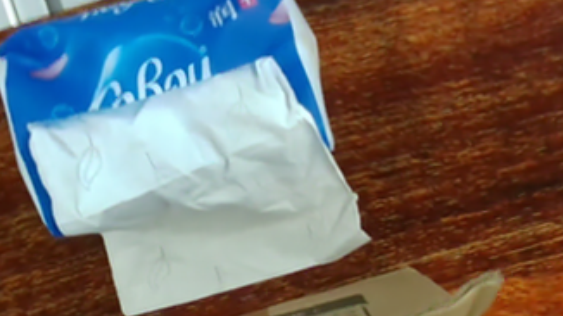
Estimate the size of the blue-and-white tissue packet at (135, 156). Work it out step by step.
Physical size ≈ 14.4 cm
Edges: (28, 186), (323, 105)
Size in pixels = √((323 - 28)² + (186 - 105)²) = 306 px
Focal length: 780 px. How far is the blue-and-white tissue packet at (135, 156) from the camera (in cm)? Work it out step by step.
Depth = focal length · physical size / size in pixels = 780 · 14.4 / 306 = 36.7 cm
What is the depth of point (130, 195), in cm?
36.3
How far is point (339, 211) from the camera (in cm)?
39.6
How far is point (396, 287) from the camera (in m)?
0.374
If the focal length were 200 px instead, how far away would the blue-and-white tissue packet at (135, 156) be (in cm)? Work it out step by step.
Depth = focal length · physical size / size in pixels = 200 · 14.4 / 306 = 9.4 cm
